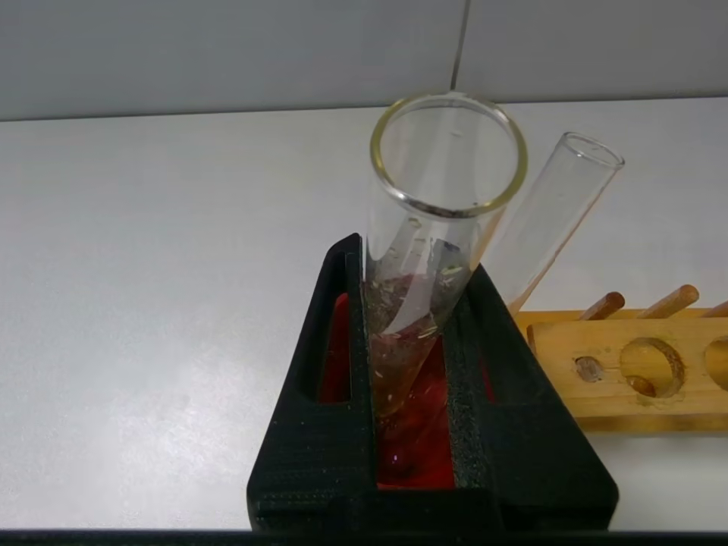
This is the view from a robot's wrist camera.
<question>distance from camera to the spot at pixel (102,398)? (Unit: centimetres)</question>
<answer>27.1 cm.</answer>
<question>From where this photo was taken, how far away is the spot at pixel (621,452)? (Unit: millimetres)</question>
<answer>249 mm.</answer>
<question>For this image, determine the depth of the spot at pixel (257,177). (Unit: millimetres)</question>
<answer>325 mm.</answer>
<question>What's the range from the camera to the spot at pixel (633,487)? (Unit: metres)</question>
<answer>0.243 m.</answer>
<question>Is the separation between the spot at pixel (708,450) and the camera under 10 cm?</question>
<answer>No.</answer>
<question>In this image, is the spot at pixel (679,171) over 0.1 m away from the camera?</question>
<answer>Yes.</answer>
